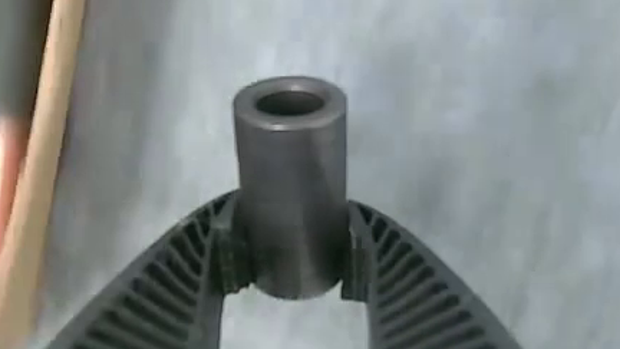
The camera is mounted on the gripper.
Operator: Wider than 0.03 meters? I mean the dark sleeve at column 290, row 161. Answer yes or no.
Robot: no
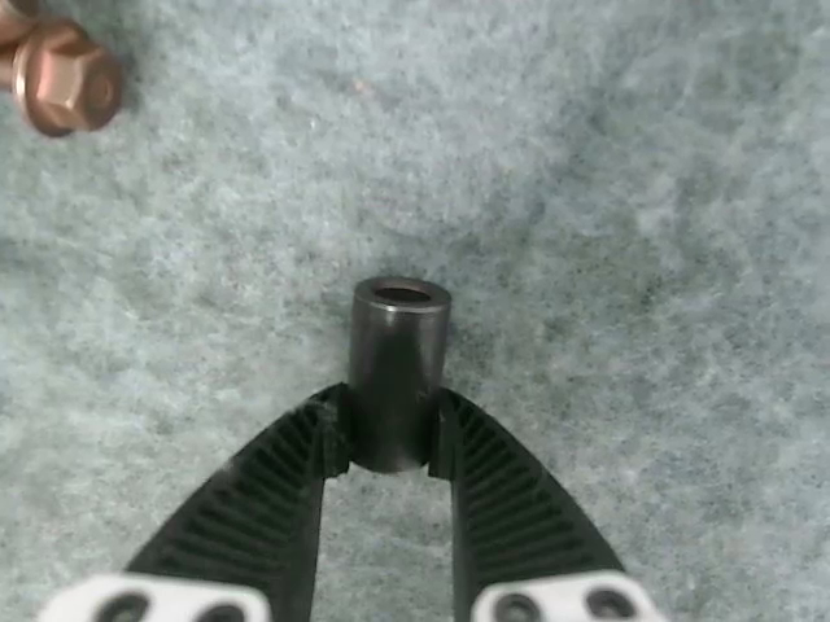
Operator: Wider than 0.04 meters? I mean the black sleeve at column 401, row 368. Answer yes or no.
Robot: no
